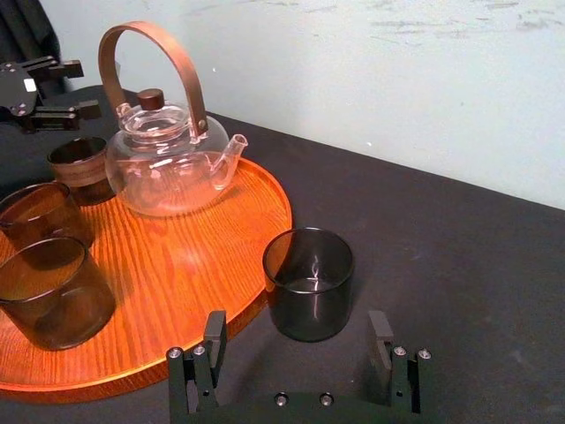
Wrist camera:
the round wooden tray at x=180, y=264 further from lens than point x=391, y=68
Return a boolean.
False
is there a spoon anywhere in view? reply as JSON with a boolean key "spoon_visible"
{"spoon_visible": false}
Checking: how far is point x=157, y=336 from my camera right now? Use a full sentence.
Point x=157, y=336 sits 10.7 in from the camera.
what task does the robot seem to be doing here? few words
picking up a dark cup
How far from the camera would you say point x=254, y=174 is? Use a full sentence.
Measured from the camera, point x=254, y=174 is 17.8 in away.
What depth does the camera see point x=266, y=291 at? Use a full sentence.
From the lens, point x=266, y=291 is about 10.6 in away.
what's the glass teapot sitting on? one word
tray
